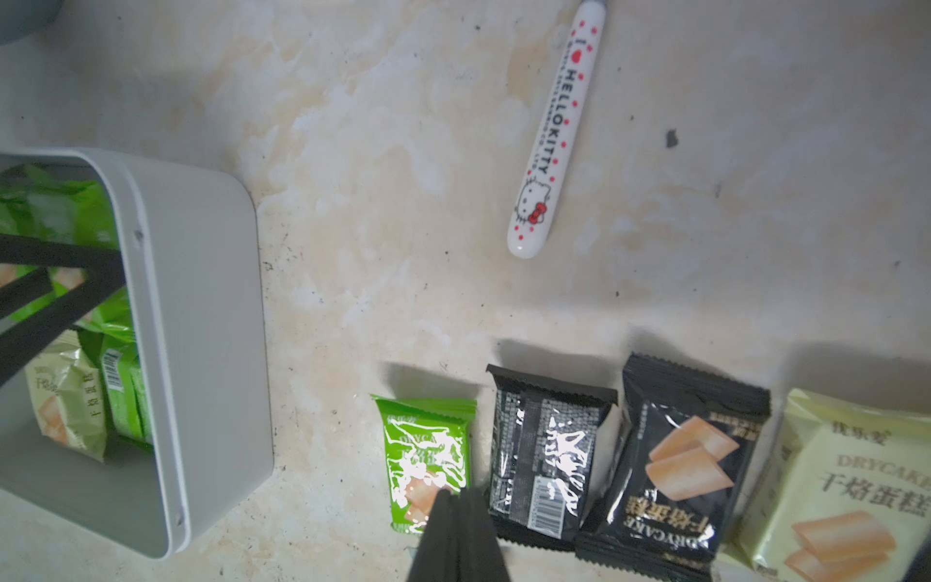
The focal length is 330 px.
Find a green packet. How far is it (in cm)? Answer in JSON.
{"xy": [428, 423], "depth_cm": 15.5}
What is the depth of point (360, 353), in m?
0.175
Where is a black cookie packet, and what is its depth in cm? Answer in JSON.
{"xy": [654, 526], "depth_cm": 13.1}
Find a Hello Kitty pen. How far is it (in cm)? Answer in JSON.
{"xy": [531, 217], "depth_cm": 12.5}
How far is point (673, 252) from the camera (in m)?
0.125
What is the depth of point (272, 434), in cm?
20.7
